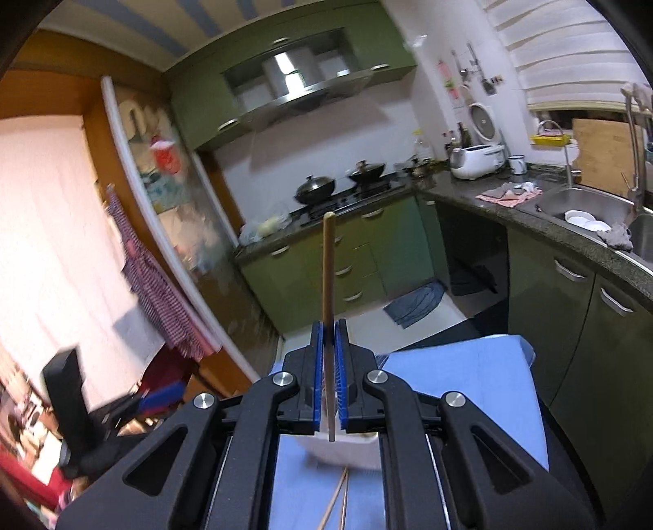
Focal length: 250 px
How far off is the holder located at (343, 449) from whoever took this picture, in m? 0.262 m
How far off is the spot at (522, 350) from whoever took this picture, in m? 0.358 m
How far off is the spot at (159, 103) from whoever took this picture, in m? 1.164 m
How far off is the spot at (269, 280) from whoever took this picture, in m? 1.713 m
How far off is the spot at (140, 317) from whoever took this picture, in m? 0.989 m
